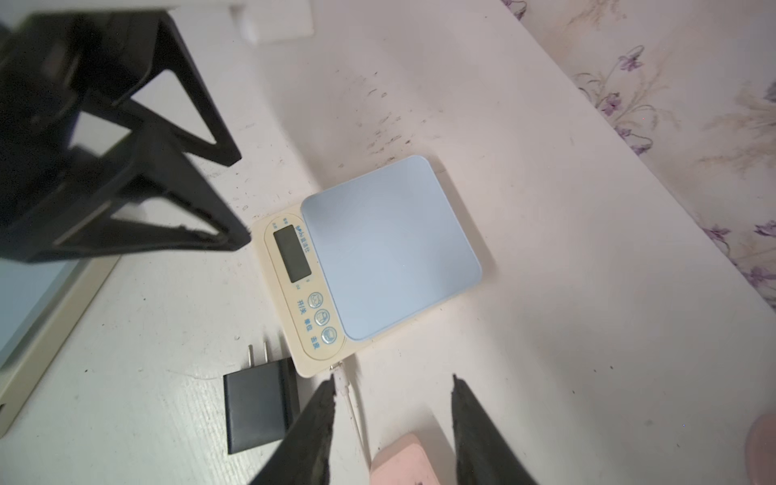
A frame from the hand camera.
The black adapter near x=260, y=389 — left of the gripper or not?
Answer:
Yes.
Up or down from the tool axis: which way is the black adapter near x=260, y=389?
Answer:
Down.
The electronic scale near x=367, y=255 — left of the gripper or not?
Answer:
Yes.
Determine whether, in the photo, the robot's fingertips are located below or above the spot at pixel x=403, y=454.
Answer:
Above.
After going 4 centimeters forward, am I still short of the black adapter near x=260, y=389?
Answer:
Yes.
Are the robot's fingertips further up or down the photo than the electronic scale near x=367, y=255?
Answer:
Down.
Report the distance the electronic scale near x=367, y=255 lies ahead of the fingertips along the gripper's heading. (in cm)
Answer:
About 13.9 centimeters.
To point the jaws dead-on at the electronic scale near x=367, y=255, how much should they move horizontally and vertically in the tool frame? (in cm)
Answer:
Left 2.1 centimeters, then down 2.5 centimeters.
